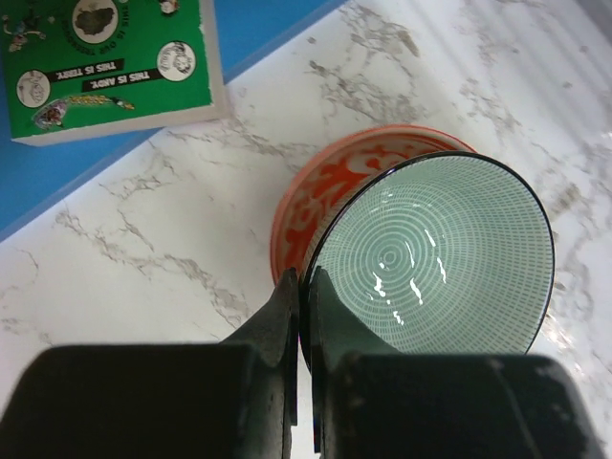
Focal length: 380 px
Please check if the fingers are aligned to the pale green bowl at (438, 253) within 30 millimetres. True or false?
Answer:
False
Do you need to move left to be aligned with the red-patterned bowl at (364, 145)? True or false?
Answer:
False
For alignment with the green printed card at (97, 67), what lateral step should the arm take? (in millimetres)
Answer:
Left: 125 millimetres
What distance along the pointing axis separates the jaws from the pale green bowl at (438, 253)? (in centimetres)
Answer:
2.1 centimetres
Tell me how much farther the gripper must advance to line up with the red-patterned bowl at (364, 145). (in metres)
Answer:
0.059 metres
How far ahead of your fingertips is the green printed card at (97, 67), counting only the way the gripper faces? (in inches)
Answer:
5.2 inches
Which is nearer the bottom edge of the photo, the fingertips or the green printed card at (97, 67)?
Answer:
The fingertips
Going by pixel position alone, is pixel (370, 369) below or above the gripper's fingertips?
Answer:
Below
